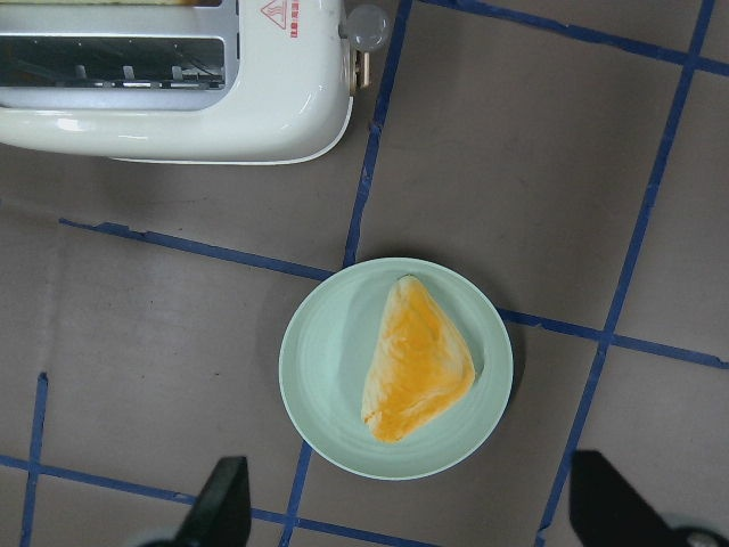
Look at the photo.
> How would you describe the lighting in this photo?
Dim, with soft shadows
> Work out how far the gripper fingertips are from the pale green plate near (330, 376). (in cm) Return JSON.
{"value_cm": 30.3}
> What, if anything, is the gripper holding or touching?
The gripper isn't holding or touching anything.
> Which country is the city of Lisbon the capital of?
Lisbon is the capital of Portugal.
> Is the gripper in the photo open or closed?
The gripper is open, with its two fingers spread wide apart.
